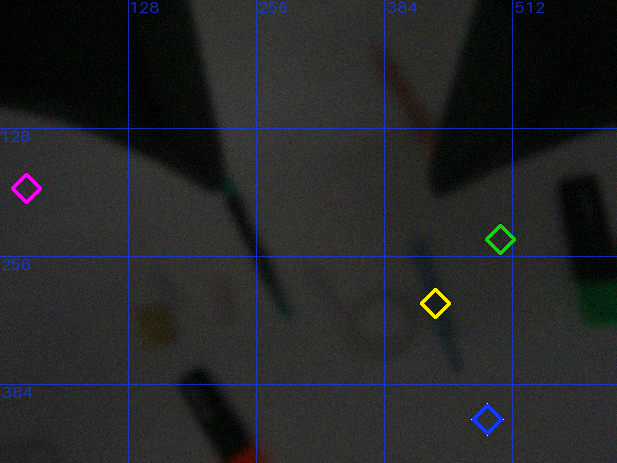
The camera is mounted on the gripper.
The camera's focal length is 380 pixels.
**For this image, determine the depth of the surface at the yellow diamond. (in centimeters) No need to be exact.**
28 cm

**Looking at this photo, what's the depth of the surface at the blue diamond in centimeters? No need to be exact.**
29 cm

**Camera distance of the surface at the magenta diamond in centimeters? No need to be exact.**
31 cm

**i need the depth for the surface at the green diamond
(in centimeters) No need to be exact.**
28 cm

